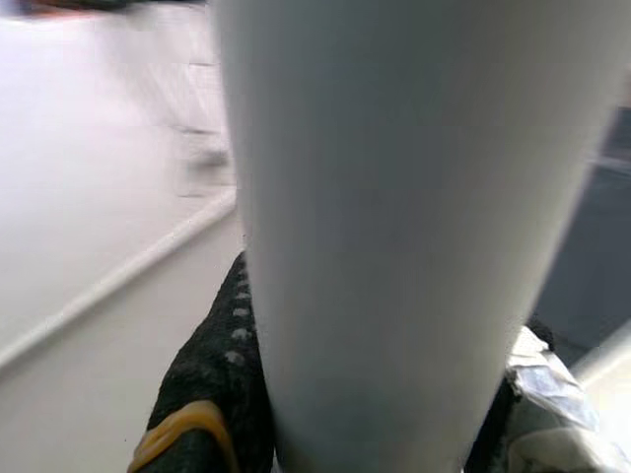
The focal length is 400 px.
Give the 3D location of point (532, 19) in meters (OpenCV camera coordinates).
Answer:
(0.021, -0.021, 0.040)

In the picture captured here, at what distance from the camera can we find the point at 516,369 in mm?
62

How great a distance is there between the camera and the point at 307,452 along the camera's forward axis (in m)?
0.061

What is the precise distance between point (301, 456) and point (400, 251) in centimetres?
3.8

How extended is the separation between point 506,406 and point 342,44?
57mm

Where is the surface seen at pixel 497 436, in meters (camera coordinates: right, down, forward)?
(0.027, 0.032, 0.061)

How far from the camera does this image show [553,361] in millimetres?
64

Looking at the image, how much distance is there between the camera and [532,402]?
0.197 ft

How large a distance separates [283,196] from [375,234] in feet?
0.040

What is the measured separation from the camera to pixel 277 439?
6.5 cm

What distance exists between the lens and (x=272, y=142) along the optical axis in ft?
0.157

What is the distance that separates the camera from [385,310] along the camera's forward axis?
0.054 metres

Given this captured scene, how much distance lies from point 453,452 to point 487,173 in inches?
1.76

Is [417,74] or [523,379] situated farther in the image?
[523,379]

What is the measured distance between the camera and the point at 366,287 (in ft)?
0.172

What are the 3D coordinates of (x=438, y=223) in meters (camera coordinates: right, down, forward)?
(0.014, -0.001, 0.047)

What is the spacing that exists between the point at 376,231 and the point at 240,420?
35 millimetres

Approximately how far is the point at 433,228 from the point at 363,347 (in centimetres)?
2.1

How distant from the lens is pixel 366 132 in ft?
0.145
